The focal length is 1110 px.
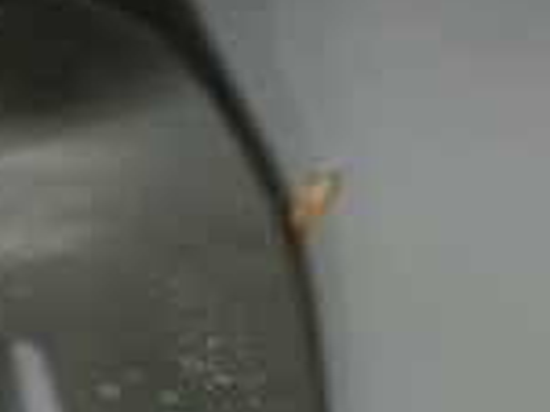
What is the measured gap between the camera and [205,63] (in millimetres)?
73

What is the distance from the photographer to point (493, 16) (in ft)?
0.241

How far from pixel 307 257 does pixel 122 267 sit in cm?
1.3

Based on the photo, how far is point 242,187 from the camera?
2.94 inches

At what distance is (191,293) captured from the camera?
7.8 centimetres

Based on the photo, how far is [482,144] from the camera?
0.077 meters

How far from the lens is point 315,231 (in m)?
0.079

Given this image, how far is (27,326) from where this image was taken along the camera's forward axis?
0.078m

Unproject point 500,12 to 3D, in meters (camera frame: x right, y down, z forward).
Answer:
(0.015, -0.013, 0.073)

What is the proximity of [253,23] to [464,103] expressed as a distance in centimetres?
1.5

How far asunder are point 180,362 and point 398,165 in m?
0.021

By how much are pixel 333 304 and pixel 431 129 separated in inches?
0.58

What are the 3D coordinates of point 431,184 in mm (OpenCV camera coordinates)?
(11, -2, 78)

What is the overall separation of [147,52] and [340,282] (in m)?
0.022

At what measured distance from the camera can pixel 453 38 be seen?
74mm

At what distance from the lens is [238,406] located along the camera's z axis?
0.081 meters

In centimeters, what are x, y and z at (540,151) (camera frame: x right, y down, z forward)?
(1.8, -0.4, 7.7)
